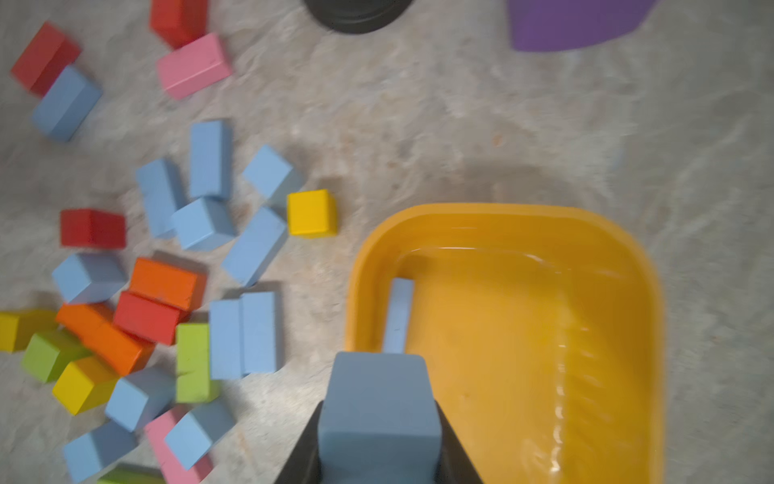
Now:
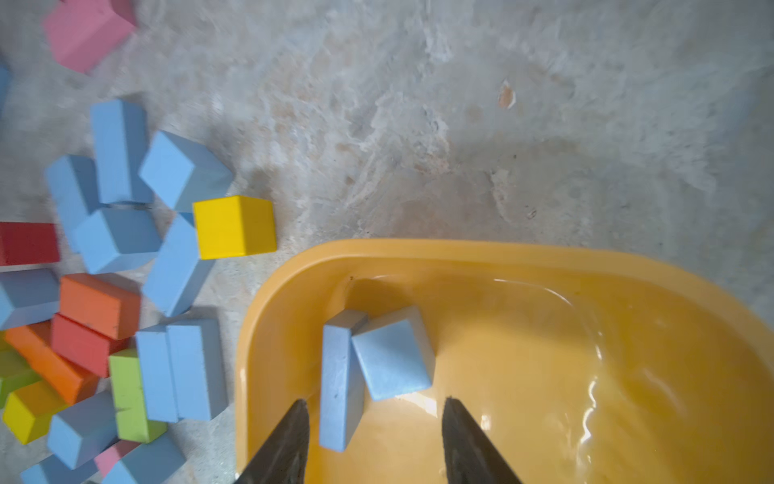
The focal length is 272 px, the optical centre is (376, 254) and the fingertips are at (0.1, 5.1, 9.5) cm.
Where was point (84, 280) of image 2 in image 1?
[156, 262]
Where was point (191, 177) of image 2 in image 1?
[287, 176]
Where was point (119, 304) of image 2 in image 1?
[194, 279]
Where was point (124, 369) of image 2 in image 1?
[192, 336]
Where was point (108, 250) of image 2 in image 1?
[204, 229]
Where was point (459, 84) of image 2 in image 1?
[469, 131]
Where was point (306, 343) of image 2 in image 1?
[374, 294]
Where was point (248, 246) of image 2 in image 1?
[329, 225]
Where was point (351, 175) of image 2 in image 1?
[396, 183]
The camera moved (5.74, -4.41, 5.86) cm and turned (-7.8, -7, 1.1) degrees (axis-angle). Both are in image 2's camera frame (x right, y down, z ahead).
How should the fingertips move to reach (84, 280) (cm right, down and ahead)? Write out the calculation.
Same point in image 1: (156, 262)
Lens distortion: small
With the camera's turn undone = (156, 262) rotated by (7.8, 7, -1.1) degrees = (205, 229)
Parallax in x = 205 - 84 = 121 px
Pixels from centre = 205 - 376 = -171 px
Depth = (focal length × move right - pixels from centre × move ahead) / parallax = (272 × 5.74 - (-171) × 5.86) / 121 = (1561.28 - (-1002.06)) / 121 = 2563.34 / 121 = 21.2 cm
Right of the camera ≈ -22.8 cm
Down from the camera ≈ 1.8 cm
Offset = (right, down, depth) - fingertips = (-22.8, 1.8, 21.2) - (0.1, 5.1, 9.5) = (-22.9, -3.3, 11.7) cm
Would closing now pinch that exact spot? no
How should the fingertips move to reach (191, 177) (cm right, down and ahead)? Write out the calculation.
Same point in image 1: (287, 176)
Lens distortion: small
With the camera's turn undone = (287, 176) rotated by (7.8, 7, -1.1) degrees = (317, 139)
Parallax in x = 317 - 191 = 126 px
Pixels from centre = 317 - 376 = -59 px
Depth = (focal length × move right - pixels from centre × move ahead) / parallax = (272 × 5.74 - (-59) × 5.86) / 126 = (1561.28 - (-345.74)) / 126 = 1907.02 / 126 = 15.1 cm
Right of the camera ≈ -10.2 cm
Down from the camera ≈ -4.1 cm
Offset = (right, down, depth) - fingertips = (-10.2, -4.1, 15.1) - (0.1, 5.1, 9.5) = (-10.3, -9.2, 5.6) cm
Would closing now pinch that exact spot? no
